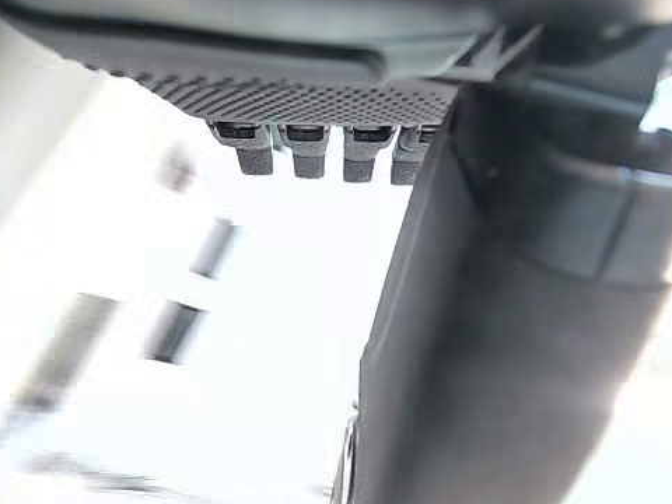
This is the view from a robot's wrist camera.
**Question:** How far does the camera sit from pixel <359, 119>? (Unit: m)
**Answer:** 0.085

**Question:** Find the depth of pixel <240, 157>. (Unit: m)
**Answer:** 0.146

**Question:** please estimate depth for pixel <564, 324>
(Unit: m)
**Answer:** 0.046

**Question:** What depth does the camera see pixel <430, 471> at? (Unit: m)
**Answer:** 0.059

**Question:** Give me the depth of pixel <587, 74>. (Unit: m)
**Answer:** 0.045

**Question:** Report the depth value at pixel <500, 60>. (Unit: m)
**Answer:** 0.051

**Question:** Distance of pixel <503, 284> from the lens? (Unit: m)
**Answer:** 0.047

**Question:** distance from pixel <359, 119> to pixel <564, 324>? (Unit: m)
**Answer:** 0.057

